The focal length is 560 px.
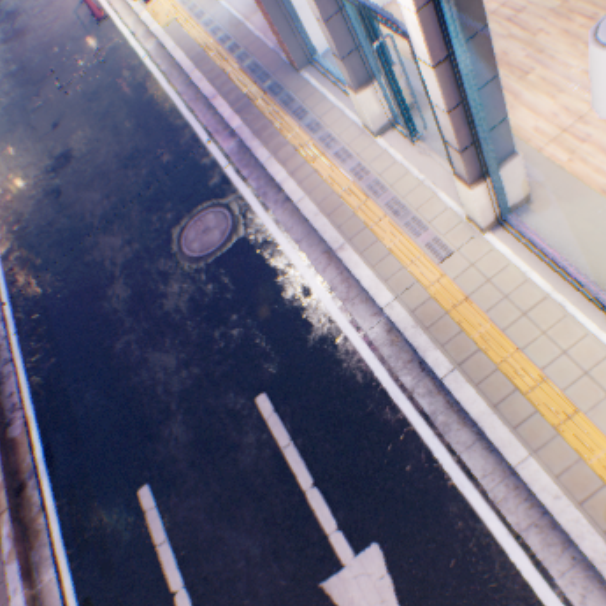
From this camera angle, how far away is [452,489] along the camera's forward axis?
6.03 meters

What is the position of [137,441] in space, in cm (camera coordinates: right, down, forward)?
(-240, 211, 864)

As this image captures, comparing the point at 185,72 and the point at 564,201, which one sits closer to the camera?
the point at 564,201

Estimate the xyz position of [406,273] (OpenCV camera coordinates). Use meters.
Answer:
(1.46, -0.39, 7.63)

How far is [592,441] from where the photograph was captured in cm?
537

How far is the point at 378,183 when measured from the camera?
876cm

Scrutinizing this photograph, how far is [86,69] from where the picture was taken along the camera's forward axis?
637 inches

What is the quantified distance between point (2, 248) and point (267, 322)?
7.73 metres

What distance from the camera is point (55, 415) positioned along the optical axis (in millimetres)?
9794

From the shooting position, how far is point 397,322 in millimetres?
7285

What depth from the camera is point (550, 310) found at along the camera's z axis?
635 centimetres

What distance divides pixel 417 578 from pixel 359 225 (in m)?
4.97

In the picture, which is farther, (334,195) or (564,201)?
(334,195)

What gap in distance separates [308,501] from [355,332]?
2.35 m

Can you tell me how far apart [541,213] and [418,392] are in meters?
2.84

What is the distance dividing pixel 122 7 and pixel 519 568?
57.5 feet

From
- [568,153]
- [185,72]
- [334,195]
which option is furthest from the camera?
[185,72]

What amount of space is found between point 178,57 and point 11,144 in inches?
208

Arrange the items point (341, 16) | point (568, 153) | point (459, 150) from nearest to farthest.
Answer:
point (459, 150) → point (568, 153) → point (341, 16)

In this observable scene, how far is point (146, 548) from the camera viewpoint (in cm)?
758

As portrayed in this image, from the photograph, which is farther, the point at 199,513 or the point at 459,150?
the point at 199,513

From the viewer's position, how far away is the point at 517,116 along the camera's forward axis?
8153 millimetres

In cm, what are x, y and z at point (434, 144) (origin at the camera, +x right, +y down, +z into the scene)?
(206, -238, 863)
